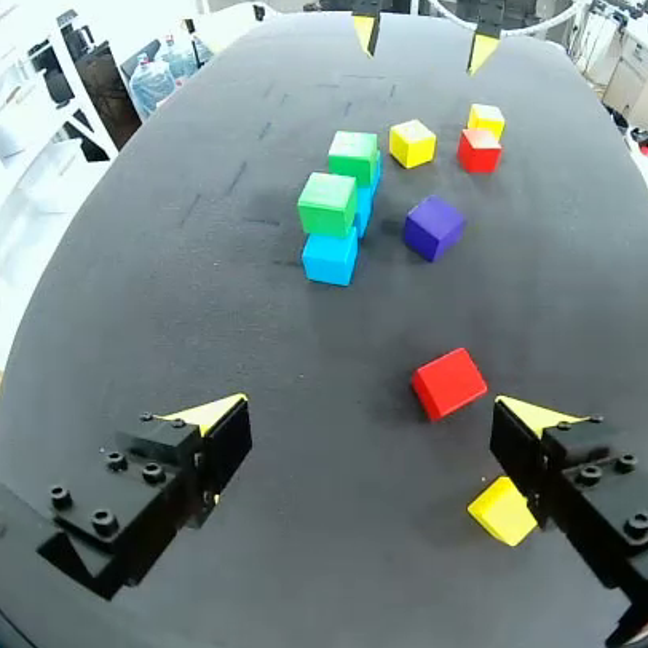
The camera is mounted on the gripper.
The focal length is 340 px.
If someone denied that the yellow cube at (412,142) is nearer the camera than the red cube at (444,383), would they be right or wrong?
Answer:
right
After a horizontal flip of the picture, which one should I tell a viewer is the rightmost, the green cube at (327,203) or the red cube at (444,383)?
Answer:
the green cube
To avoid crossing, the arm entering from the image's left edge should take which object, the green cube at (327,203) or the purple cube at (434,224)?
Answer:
the green cube
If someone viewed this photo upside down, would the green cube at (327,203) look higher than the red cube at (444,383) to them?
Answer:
no
